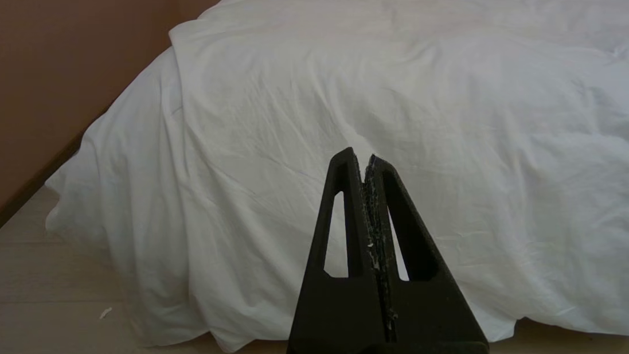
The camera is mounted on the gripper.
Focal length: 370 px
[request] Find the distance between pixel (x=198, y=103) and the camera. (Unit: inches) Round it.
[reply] 21 inches
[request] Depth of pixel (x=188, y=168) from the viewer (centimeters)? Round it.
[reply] 53 centimeters
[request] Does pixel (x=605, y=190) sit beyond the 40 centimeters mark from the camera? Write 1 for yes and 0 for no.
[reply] 1
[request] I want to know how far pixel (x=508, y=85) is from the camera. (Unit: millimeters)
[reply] 490 millimeters
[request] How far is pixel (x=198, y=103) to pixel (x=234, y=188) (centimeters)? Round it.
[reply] 13 centimeters
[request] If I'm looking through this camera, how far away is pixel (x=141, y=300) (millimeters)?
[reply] 673 millimeters
